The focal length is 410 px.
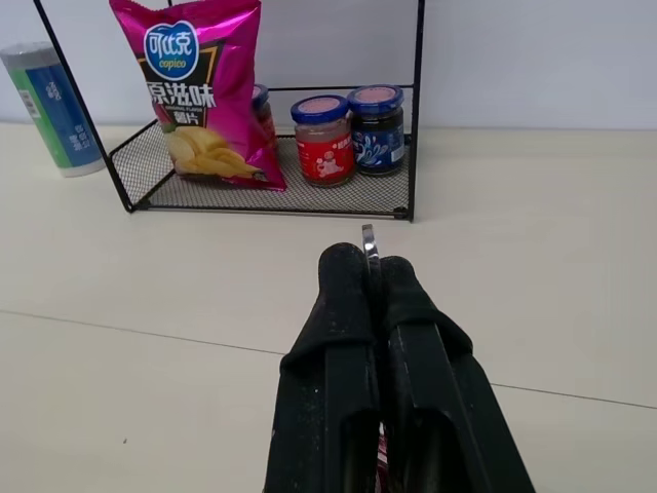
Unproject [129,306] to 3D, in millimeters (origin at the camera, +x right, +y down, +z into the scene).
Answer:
(-154, 48, 320)

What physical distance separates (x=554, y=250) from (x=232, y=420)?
28.4 centimetres

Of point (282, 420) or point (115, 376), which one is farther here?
point (115, 376)

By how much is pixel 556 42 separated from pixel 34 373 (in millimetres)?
611

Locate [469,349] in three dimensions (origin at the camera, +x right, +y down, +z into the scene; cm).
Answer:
(2.5, 1.8, 7.0)

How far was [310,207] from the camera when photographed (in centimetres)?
41.2

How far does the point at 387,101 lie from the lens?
0.404 m

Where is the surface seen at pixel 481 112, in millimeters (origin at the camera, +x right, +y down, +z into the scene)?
(210, -177, 537)

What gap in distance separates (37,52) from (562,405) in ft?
1.921

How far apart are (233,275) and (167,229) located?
0.109 meters

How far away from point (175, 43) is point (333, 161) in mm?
178

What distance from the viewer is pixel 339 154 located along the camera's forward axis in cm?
41.6

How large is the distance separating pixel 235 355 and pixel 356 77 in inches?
16.21

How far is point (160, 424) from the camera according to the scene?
0.237m

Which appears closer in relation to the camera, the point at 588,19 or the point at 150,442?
the point at 150,442

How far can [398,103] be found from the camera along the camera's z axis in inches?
16.13

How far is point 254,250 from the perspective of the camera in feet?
1.201

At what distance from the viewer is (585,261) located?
1.058ft

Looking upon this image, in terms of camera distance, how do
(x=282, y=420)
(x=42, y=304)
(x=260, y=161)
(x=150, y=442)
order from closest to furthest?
1. (x=282, y=420)
2. (x=150, y=442)
3. (x=42, y=304)
4. (x=260, y=161)

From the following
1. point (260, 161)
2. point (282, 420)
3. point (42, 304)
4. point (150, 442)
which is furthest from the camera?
point (260, 161)

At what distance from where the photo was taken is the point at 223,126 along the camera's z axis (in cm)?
38.1

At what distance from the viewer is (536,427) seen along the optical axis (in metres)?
0.218

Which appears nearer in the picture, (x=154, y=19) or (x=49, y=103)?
(x=154, y=19)
